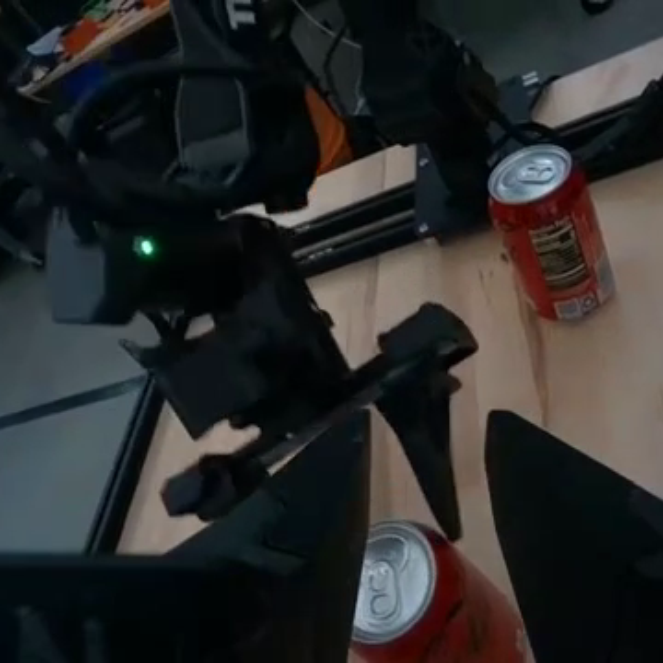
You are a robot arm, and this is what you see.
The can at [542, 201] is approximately 6 centimeters in width.
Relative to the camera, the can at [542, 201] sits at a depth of 37 centimeters.
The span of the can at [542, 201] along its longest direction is 13 centimeters.
